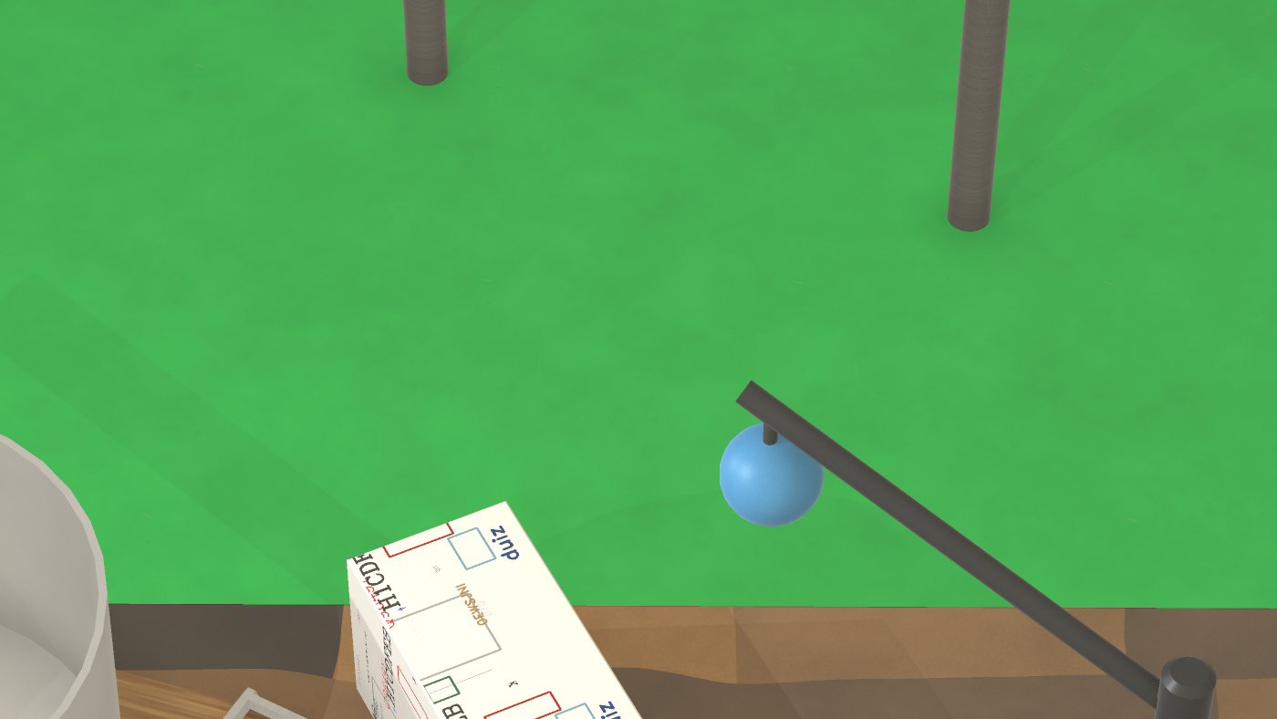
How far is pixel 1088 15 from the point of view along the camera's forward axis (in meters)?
2.775

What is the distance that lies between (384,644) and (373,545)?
37.97 inches

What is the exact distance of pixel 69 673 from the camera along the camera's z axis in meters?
1.559

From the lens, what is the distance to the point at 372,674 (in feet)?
5.008

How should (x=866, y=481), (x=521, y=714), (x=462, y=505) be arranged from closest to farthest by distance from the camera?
(x=866, y=481)
(x=521, y=714)
(x=462, y=505)

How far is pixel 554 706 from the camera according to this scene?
1.456 meters

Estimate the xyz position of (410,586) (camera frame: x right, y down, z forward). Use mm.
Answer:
(-84, 83, 1494)

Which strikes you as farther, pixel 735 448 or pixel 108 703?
pixel 108 703

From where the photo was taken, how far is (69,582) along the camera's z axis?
4.967 ft

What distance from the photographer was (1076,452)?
2507mm

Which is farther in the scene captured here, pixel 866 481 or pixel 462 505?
pixel 462 505

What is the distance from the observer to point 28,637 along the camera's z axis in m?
1.571

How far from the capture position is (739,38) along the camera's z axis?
275.8cm

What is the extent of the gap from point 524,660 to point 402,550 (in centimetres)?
6.9

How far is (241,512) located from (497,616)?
39.61 inches

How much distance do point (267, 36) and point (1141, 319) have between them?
0.626m

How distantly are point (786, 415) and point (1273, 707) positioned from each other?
0.593 metres

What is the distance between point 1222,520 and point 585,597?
15.35 inches

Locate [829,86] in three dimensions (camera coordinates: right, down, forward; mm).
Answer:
(128, -182, 2727)

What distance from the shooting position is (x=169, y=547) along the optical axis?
96.57 inches

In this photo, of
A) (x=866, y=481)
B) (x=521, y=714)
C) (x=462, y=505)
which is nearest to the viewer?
(x=866, y=481)

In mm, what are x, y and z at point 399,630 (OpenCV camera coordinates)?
(-87, 98, 1480)

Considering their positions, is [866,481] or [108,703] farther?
[108,703]
